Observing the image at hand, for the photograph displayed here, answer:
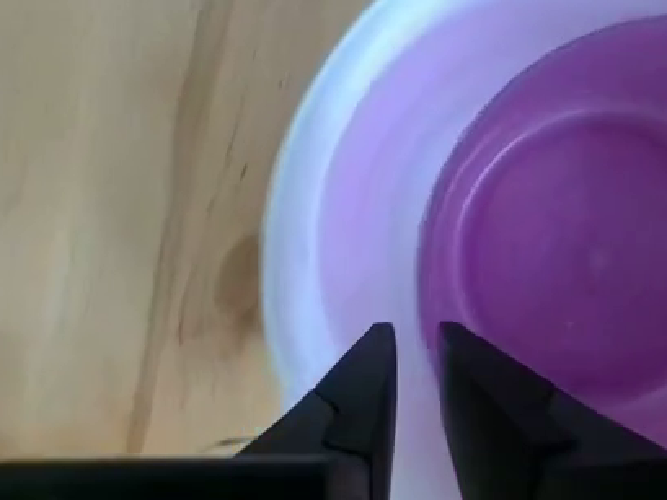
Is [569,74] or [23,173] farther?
[23,173]

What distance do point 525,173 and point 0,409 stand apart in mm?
193

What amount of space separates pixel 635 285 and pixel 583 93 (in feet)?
0.193

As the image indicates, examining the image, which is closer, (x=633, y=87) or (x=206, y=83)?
(x=633, y=87)

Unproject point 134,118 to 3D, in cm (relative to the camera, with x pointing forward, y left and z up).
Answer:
(17.6, 6.4, 4.3)

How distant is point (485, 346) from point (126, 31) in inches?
6.02

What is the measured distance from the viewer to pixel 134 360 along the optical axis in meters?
0.183

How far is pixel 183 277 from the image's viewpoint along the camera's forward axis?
17.9 cm

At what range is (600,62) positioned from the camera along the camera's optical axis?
135mm

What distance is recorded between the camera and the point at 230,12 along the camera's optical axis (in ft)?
0.559

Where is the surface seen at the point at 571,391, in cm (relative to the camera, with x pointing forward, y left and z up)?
(15.5, -7.2, -4.3)

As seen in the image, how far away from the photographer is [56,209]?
182 mm

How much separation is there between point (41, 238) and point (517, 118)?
15.8 centimetres

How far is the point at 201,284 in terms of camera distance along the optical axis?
0.584ft

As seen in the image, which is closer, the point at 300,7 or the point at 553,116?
the point at 553,116

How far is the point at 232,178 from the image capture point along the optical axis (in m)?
0.174

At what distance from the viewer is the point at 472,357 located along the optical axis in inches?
3.33

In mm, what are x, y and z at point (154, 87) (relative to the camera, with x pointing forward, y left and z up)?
(175, 58, 53)

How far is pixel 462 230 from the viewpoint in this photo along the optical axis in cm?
15.5

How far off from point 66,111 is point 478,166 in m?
0.134

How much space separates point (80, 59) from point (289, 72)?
6.9 cm
